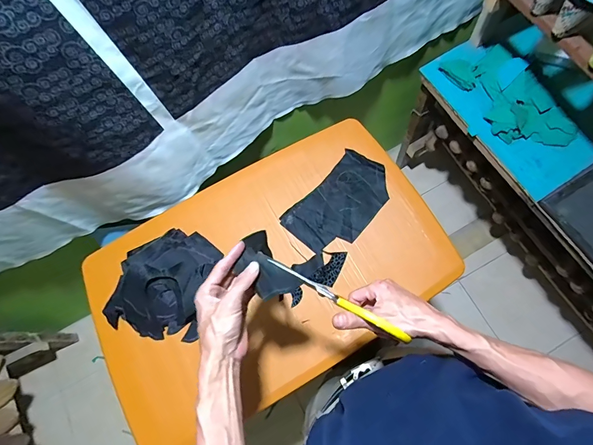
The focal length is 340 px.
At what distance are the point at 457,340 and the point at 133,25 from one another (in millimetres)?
646

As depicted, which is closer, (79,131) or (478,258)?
(79,131)

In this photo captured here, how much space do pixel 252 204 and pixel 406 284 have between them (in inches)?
15.83

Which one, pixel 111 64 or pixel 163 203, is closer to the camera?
pixel 111 64

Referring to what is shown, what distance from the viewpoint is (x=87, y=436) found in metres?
1.441

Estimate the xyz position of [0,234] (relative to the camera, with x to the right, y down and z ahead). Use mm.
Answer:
(-656, 26, 823)

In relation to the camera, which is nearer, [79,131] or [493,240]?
[79,131]

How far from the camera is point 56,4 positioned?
1.552 feet

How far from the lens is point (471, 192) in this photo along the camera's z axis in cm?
145.8

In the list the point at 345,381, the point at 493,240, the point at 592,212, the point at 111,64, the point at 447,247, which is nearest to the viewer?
the point at 345,381

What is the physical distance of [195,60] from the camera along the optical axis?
0.661 m

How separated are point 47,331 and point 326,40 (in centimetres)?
138.5

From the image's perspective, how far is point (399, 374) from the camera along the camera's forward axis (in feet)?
1.362

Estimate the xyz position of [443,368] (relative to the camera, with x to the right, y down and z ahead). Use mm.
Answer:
(184, 181, 408)

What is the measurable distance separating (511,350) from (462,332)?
0.192 ft

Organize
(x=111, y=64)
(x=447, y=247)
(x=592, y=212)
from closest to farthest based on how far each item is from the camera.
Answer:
(x=111, y=64)
(x=447, y=247)
(x=592, y=212)

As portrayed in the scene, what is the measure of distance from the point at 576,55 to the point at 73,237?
127.7 cm

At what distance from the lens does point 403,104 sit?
1194mm

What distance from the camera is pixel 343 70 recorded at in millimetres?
880

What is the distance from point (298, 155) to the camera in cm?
88.1

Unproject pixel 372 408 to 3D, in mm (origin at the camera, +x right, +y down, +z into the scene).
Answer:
(81, 197, 353)

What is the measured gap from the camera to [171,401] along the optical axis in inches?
27.25

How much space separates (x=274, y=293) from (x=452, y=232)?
4.250ft
